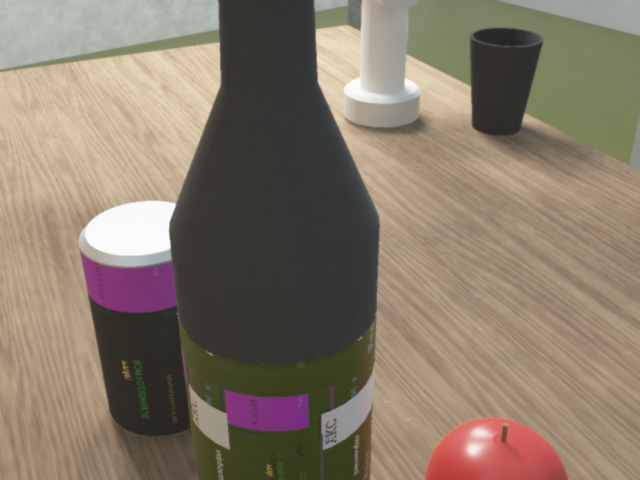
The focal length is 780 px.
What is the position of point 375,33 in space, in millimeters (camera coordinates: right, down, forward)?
(58, -215, 811)

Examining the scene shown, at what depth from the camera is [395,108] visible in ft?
2.73

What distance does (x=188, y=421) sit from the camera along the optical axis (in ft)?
1.45

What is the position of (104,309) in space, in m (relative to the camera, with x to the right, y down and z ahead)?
(-0.111, 0.036, 0.402)

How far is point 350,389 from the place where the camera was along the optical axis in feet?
0.94

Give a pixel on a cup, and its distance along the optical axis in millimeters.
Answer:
(502,77), 791 millimeters

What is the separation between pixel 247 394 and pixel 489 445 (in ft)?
0.45

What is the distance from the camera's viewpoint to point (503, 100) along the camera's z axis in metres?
0.81

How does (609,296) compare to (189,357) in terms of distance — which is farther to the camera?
(609,296)

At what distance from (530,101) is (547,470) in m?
3.18

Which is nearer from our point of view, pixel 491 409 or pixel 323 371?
pixel 323 371

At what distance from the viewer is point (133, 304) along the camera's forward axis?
15.50 inches

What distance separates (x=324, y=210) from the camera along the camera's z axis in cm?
25.1

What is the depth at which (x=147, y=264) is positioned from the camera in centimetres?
38.3

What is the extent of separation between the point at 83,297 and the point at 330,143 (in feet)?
1.21

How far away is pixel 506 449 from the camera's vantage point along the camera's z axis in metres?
0.35

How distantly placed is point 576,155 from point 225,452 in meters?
0.59

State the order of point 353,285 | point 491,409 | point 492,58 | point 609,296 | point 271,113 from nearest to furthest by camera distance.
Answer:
point 271,113 < point 353,285 < point 491,409 < point 609,296 < point 492,58
